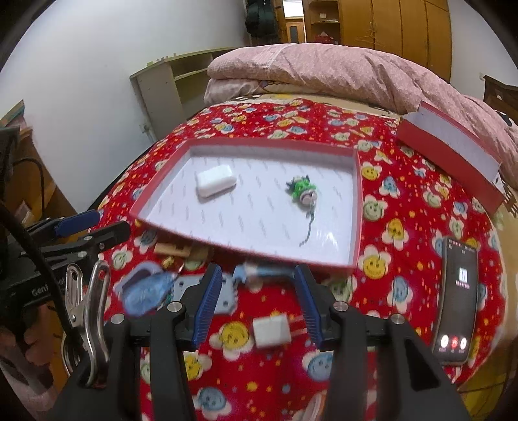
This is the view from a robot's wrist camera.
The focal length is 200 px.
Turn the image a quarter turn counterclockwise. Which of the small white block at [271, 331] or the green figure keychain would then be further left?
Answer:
The green figure keychain.
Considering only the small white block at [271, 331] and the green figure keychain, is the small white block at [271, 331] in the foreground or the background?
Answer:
The foreground.
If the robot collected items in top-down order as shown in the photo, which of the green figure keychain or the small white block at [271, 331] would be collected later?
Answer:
The small white block.
